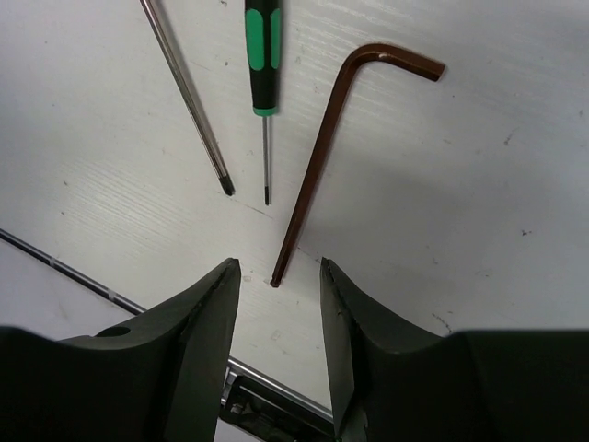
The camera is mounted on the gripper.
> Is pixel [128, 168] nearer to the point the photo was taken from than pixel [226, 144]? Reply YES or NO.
NO
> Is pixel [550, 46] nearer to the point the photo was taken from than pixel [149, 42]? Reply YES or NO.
YES
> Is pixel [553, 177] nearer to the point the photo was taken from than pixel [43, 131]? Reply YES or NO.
YES
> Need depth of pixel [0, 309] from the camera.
17.6 in
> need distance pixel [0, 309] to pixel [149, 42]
18.0 in
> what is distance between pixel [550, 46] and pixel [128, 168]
8.1 in
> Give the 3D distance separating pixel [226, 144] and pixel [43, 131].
5.3 in
